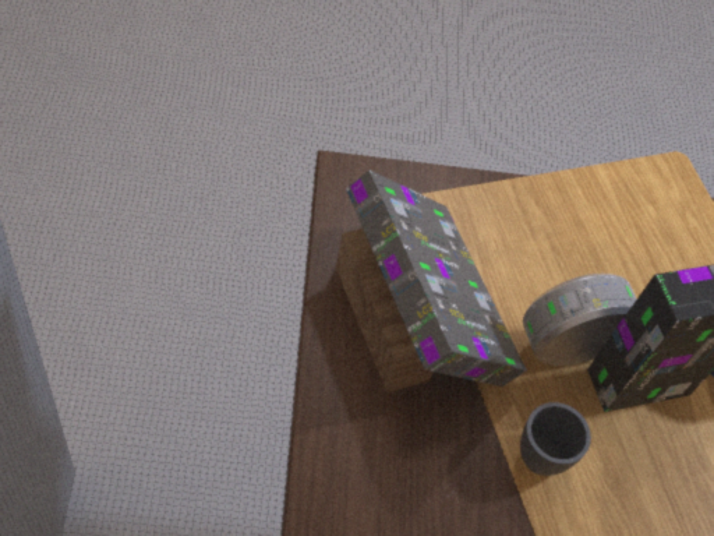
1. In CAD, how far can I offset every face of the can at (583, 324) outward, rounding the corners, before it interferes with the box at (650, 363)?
0.5 cm
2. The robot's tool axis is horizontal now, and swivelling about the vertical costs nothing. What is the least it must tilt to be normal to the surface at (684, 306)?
90 deg
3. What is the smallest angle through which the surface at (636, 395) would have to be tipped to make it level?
90 deg
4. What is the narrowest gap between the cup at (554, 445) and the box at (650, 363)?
4.2 cm
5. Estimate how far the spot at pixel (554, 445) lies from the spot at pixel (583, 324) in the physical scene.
9.5 cm
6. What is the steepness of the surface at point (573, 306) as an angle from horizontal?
30 deg
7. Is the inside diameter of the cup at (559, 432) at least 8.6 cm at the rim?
no
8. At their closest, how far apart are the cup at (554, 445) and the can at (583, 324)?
4.3 cm
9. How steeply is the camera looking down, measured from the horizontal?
57 deg
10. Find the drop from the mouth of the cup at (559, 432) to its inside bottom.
4.1 cm
